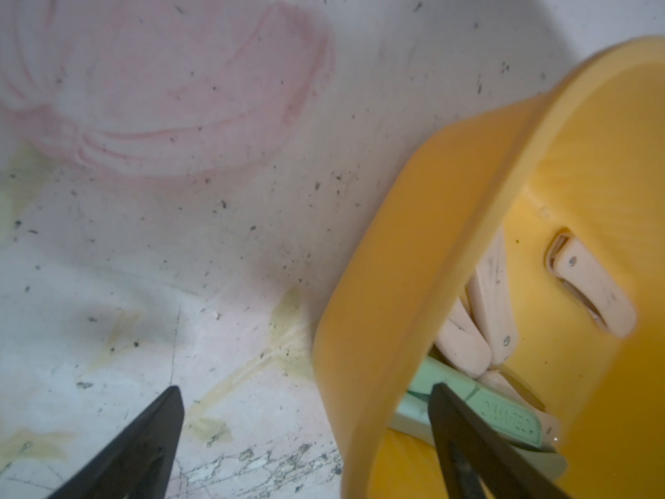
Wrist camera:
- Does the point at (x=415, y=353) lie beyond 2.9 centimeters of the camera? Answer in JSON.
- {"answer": true}
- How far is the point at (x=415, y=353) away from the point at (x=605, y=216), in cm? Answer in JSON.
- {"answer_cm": 19.2}
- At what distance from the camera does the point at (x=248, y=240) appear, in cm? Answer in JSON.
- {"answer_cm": 10.9}
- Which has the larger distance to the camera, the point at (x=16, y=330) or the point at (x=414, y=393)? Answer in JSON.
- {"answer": "point at (x=414, y=393)"}
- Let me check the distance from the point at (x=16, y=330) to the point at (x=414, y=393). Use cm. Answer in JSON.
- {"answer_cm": 15.3}
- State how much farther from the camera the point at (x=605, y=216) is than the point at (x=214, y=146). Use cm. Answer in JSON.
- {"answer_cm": 8.6}
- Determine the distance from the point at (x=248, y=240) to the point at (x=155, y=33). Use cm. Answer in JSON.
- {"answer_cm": 7.0}
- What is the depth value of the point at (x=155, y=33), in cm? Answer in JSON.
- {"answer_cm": 8.3}
